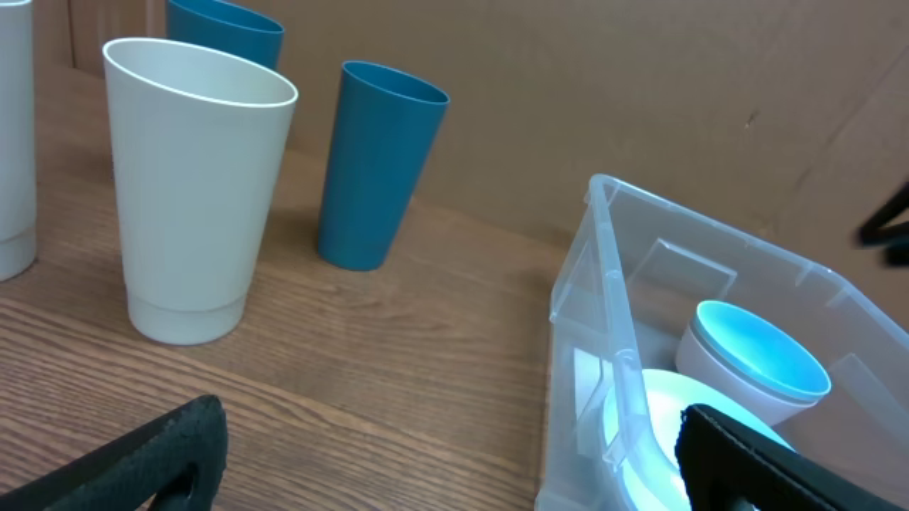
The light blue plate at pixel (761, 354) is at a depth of 40 cm.
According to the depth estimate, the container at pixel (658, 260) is 49 cm from the camera.
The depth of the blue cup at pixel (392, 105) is 34 cm.
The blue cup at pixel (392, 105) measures 8 cm across.
